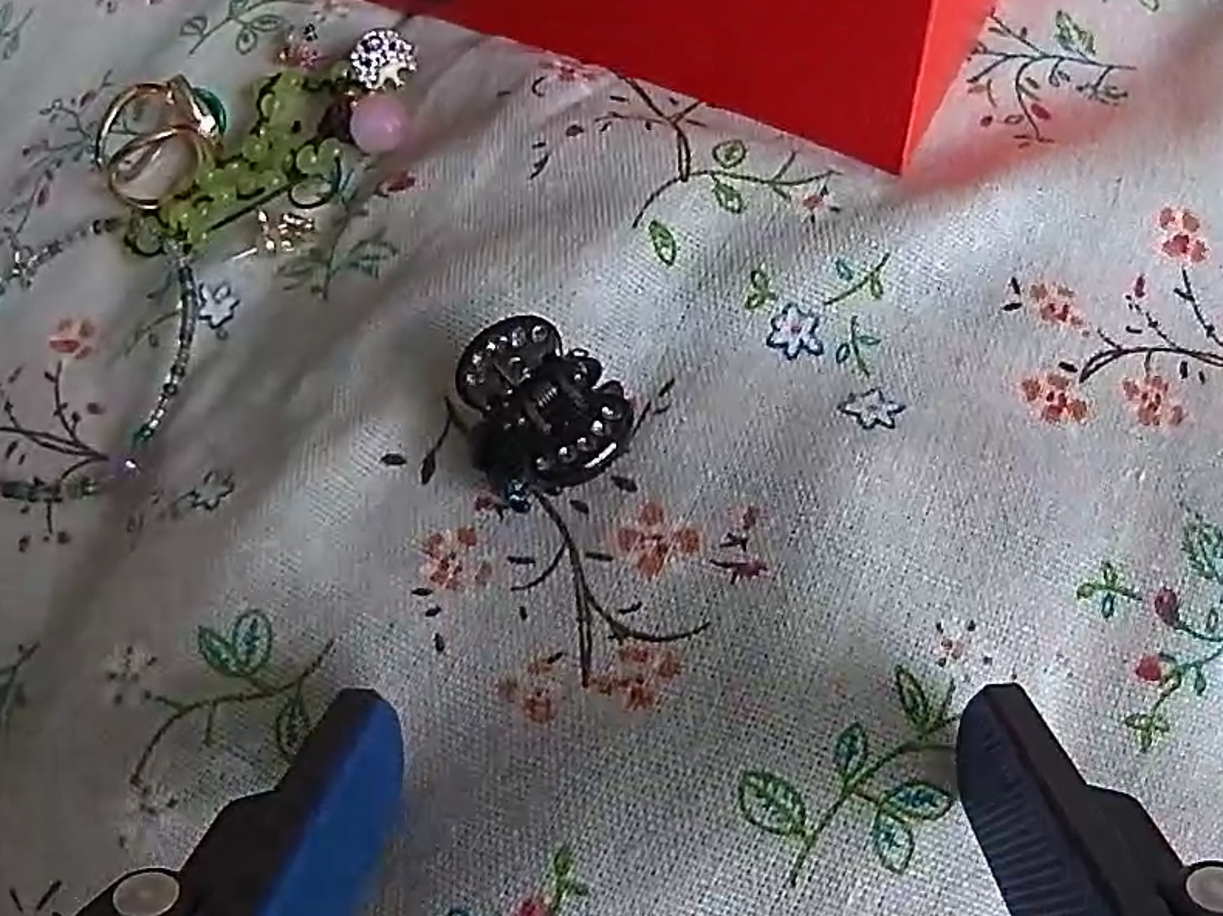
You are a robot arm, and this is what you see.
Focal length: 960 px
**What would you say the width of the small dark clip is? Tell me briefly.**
Edge to edge, the small dark clip spans 2.5 cm.

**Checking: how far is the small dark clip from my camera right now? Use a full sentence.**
Along the camera's viewing axis, the small dark clip is 12.6 cm out.

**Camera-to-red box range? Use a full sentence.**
Judging by eye, the red box is 13.9 cm from the camera.

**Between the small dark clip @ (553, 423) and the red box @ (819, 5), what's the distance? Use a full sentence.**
The Euclidean distance from the small dark clip @ (553, 423) to the red box @ (819, 5) measures 7.8 cm.

